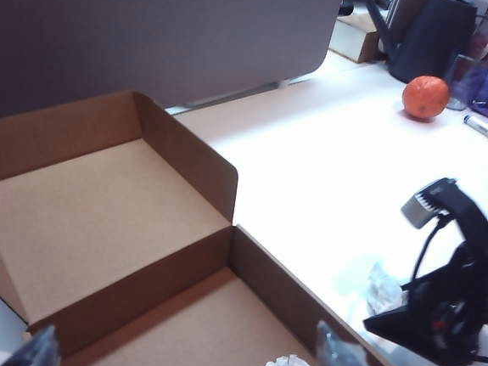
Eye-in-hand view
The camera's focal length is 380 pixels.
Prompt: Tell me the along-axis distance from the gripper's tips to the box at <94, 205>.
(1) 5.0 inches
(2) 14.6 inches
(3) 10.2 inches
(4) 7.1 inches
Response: 3

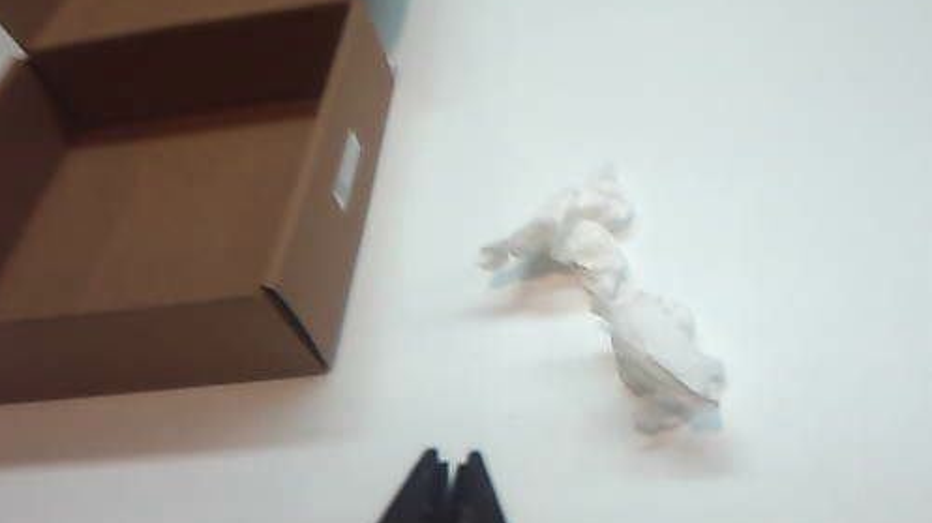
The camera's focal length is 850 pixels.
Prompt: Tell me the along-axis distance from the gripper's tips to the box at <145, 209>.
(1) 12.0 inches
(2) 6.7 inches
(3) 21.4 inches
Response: 1

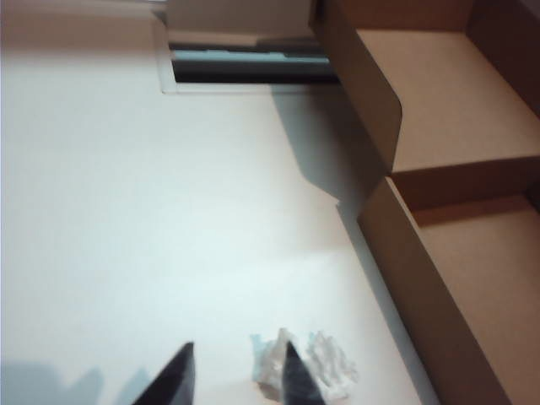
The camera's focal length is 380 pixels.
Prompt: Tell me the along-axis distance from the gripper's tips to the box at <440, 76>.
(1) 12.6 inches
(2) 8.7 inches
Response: 1

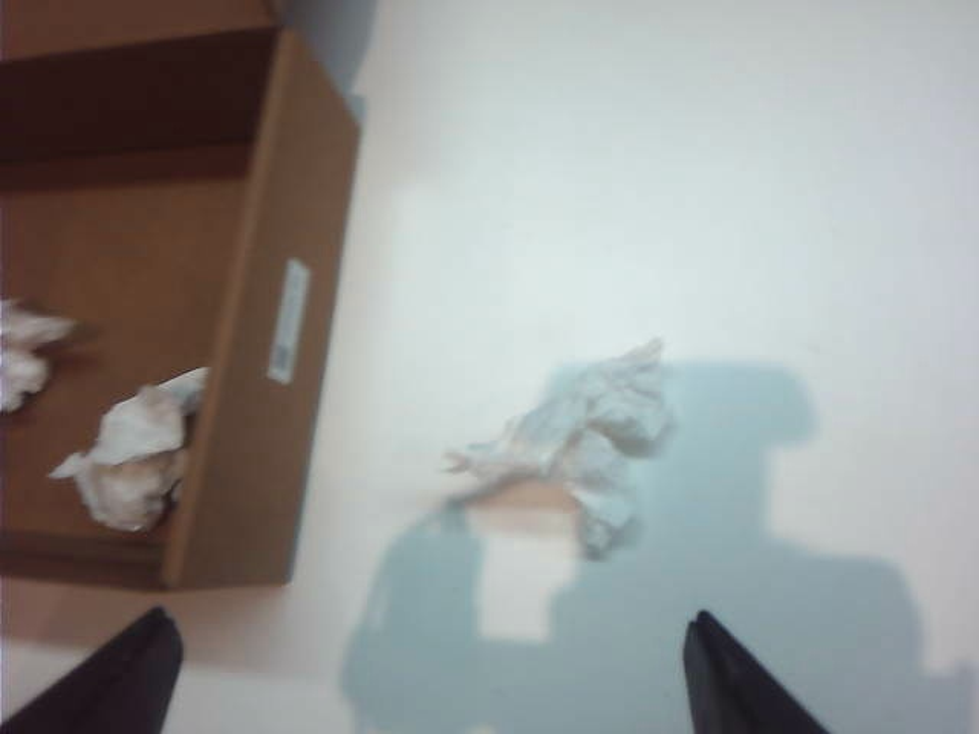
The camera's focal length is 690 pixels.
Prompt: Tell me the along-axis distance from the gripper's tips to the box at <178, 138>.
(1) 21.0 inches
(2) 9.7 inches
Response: 2

